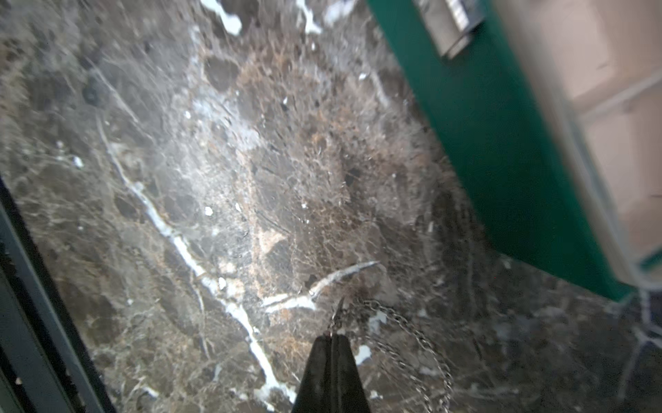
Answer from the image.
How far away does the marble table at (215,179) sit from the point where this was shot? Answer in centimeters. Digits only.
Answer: 13
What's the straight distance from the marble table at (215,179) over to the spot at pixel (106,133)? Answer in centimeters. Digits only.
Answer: 6
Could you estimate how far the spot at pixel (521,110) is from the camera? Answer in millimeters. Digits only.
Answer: 73
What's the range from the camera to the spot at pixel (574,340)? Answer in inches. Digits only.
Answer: 6
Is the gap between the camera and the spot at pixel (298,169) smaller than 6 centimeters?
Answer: no
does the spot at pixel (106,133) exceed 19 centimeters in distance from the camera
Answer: no
